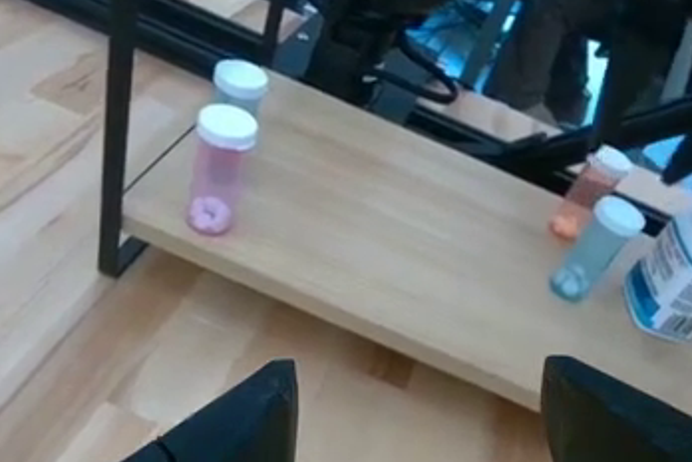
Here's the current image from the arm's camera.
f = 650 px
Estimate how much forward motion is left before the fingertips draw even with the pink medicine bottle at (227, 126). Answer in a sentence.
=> In the pointing direction, the distance still to close between the jaws and the pink medicine bottle at (227, 126) is 19.6 cm.
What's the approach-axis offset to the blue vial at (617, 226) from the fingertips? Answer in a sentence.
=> The fingertips would draw even with the blue vial at (617, 226) after a forward move of 23.5 cm.
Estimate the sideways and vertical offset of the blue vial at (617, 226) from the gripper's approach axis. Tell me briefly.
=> Move 12.6 cm to the right and 3.7 cm down.
